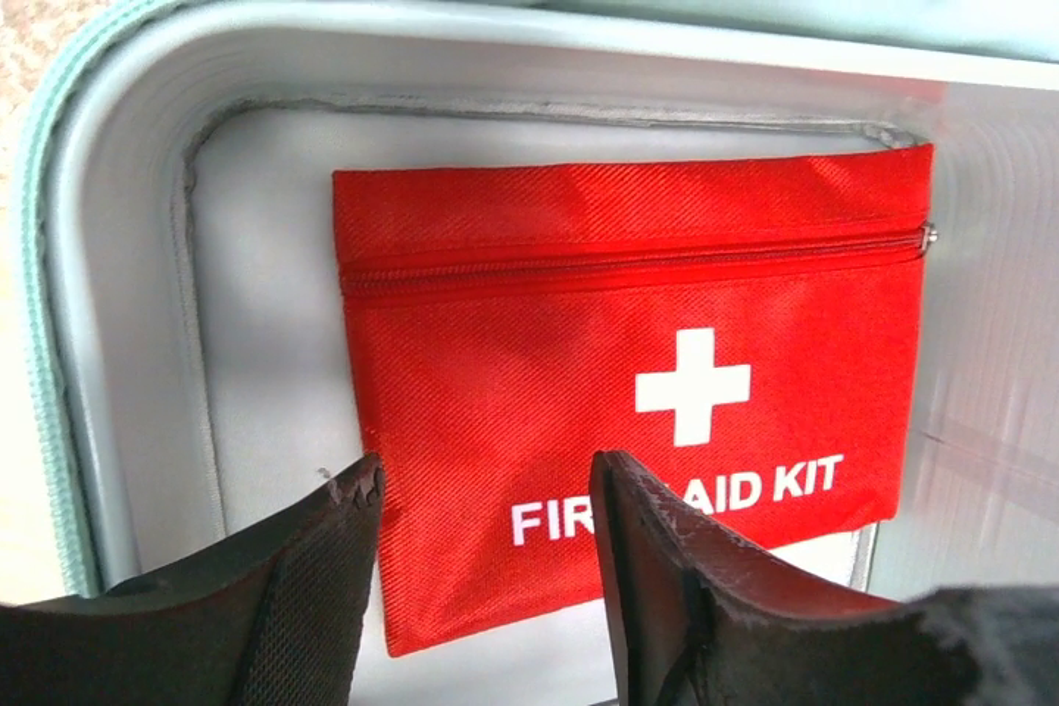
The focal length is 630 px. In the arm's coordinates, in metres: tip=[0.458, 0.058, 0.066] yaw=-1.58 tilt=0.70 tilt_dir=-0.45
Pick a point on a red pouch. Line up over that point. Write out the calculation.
Red pouch: at (655, 309)
Going straight down, the gripper lands at: (469, 429)
Offset right in the picture ≈ 0.055 m
Offset up in the picture ≈ 0.032 m
Picture right, in the arm's axes = (cos(yaw), sin(yaw)) = (cos(-1.58), sin(-1.58)) = (-0.009, -1.000)
Picture up, in the arm's axes = (-sin(yaw), cos(yaw)) = (1.000, -0.009)
Move = offset right × picture right + offset up × picture up = 0.055 × (-0.009, -1.000) + 0.032 × (1.000, -0.009) = (0.032, -0.055) m
Target = tip + move = (0.458, 0.058) + (0.032, -0.055) = (0.490, 0.003) m
Length of the move = √(0.032² + (-0.055)²) = 0.064 m
Lined up before the move (within 0.02 m)? 0.064 ≥ 0.02, so no
